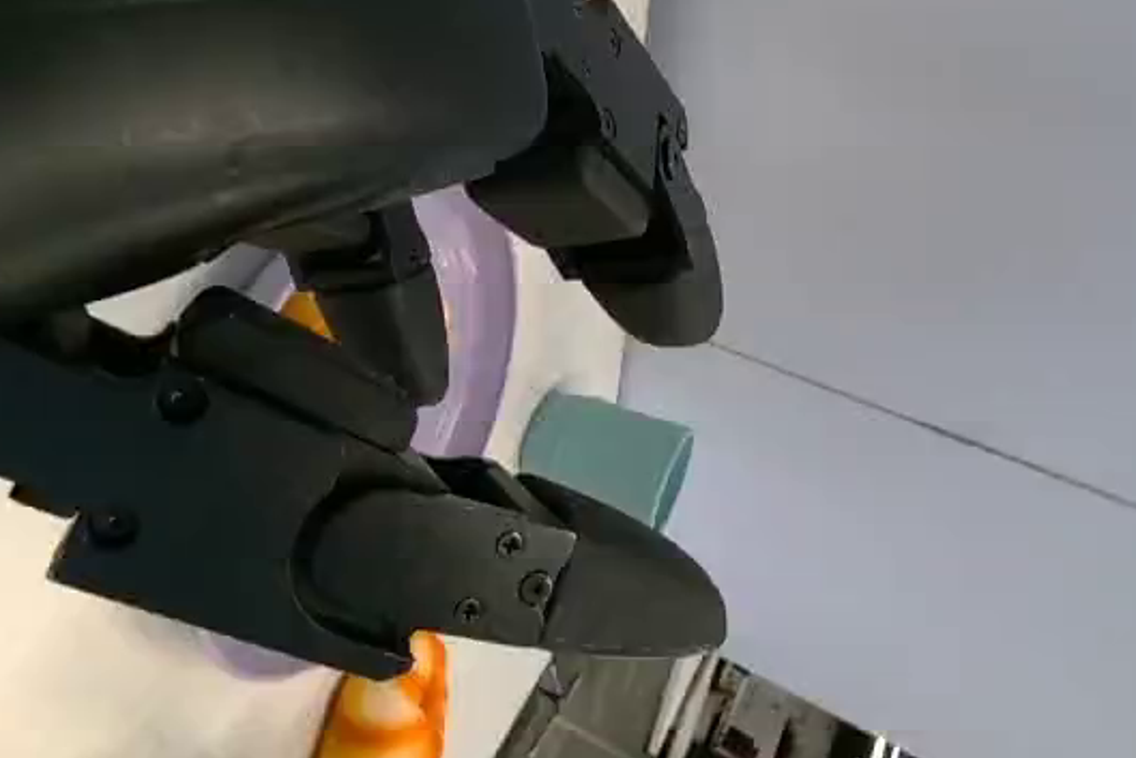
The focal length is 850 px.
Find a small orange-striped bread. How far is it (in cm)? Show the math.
Location: (379, 754)
Endpoints: (330, 706), (440, 742)
Apparent span = √((440 - 330)² + (742 - 706)²) = 116 px
Real span ≈ 6.2 cm
Depth = focal length · real span / apparent span = 850 · 6.2 / 116 = 45.4 cm
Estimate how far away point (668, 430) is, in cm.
53.3
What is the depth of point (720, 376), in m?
0.661
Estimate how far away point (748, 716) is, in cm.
419.1
